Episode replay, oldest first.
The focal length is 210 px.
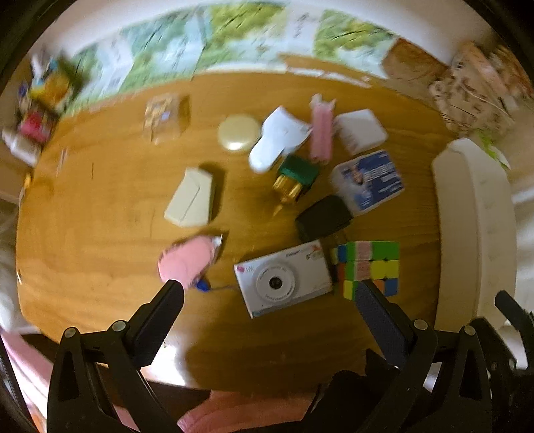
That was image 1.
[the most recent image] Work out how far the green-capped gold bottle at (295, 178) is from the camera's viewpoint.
19.5 centimeters

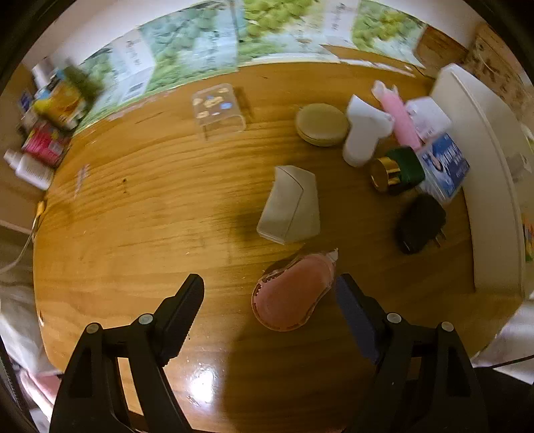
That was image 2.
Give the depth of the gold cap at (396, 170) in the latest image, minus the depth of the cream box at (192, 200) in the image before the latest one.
-5.2 centimeters

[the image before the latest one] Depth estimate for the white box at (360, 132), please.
22.2 centimeters

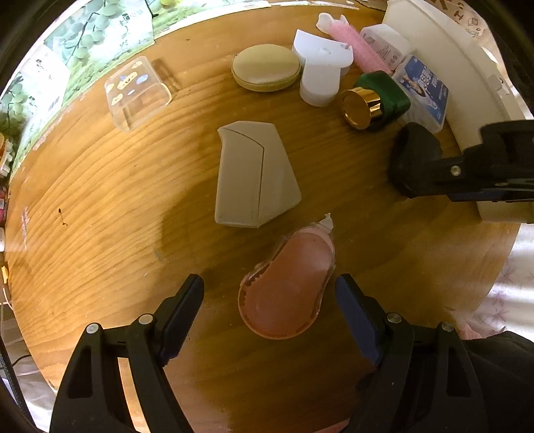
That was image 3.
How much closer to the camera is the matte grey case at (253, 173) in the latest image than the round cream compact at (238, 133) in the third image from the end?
11.8 centimeters

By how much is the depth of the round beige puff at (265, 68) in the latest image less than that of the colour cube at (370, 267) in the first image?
4.7 centimeters

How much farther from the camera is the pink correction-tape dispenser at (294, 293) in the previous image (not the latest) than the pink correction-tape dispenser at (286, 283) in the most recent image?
3.6 centimeters

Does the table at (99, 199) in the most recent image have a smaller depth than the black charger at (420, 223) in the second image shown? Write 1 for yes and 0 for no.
1

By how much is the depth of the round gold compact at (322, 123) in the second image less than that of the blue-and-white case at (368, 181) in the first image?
2.7 centimeters

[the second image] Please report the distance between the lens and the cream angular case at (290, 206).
15.1 centimeters

